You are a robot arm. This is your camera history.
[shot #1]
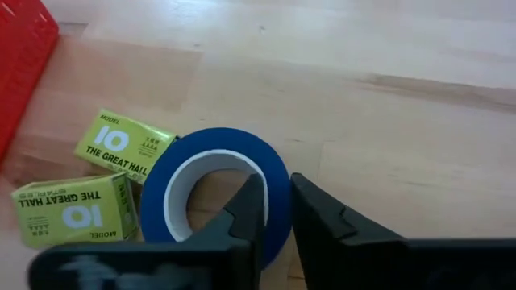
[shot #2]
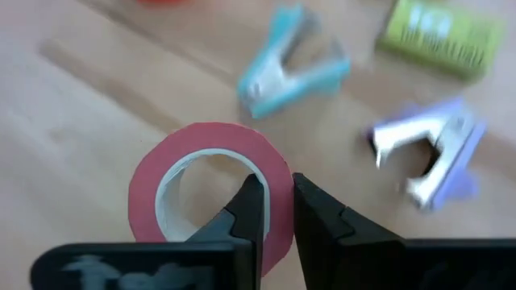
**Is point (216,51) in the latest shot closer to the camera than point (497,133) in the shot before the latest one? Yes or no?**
no

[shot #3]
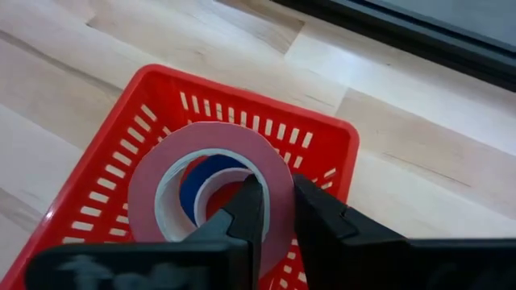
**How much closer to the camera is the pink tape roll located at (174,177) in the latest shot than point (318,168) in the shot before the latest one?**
3.5 cm

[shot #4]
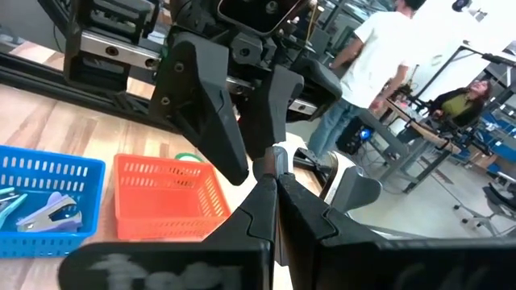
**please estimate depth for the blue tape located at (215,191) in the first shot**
~13.2 cm

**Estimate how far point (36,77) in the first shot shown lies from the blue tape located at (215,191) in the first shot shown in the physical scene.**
~15.0 cm

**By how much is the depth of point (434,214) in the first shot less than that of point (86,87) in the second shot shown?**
5.0 cm

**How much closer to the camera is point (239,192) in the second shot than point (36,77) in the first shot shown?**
8.7 cm

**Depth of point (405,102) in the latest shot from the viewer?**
~362.5 cm

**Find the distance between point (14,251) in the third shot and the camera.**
~15.3 cm

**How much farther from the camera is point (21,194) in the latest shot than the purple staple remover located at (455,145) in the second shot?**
18.1 cm

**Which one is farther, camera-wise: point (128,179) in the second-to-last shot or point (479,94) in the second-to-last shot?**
point (479,94) in the second-to-last shot

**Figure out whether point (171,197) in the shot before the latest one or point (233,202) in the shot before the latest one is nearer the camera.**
point (233,202) in the shot before the latest one

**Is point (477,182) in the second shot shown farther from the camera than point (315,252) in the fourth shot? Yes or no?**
yes

